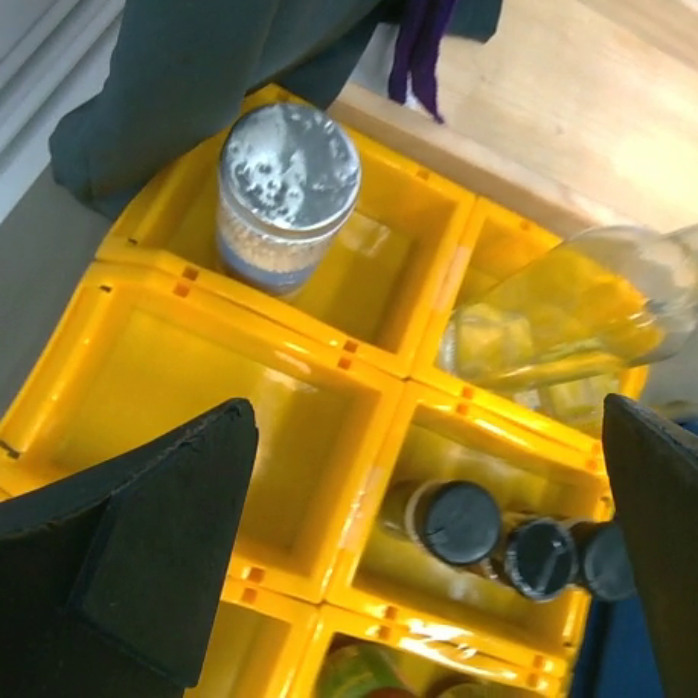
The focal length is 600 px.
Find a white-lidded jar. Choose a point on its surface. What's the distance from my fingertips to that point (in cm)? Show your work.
Where the fingertips would meet: at (425, 410), depth ~ 14.9 cm
White-lidded jar: at (290, 163), depth ~ 24.3 cm
Forward = object depth - fingertip depth = 24.3 - 14.9 = 9.4 cm
Right of the fingertips ~ -5.5 cm
Down from the fingertips ~ -8.9 cm
Total distance = sqrt(forward**2 + right**2 + down**2) = sqrt(9.4**2 + (-5.5)**2 + (-8.9)**2) = 14.1 cm
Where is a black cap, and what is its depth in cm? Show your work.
Location: (456, 521)
Edges: (426, 547), (493, 499)
Apparent span = sqrt((493 - 426)**2 + (547 - 499)**2) = 82 px
Real span ~ 4.0 cm
Distance from the camera = focal length * real span / apparent span = 600 * 4.0 / 82 = 29.3 cm
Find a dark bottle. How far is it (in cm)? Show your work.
Location: (602, 572)
Edges: (599, 522), (605, 601)
Apparent span = sqrt((605 - 599)**2 + (601 - 522)**2) = 79 px
Real span ~ 3.9 cm
Distance from the camera = focal length * real span / apparent span = 600 * 3.9 / 79 = 29.6 cm
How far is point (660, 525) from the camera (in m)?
0.11
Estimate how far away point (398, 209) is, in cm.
38.3
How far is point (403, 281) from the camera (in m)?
0.40
